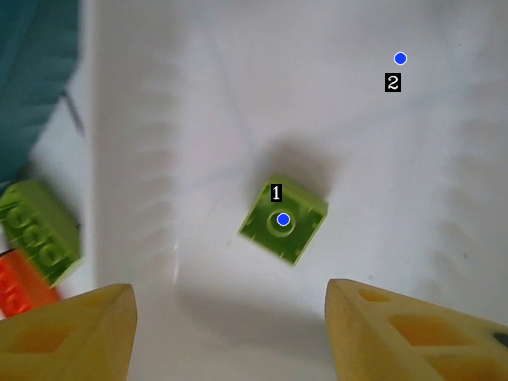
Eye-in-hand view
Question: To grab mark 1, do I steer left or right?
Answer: For mark 1, it's right.

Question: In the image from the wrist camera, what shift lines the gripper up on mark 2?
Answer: 8.1 cm right and 4.6 cm up in the end effector's frame.

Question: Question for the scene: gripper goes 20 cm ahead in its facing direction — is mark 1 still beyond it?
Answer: no

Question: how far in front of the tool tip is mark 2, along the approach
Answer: Around 10.0 cm forward.

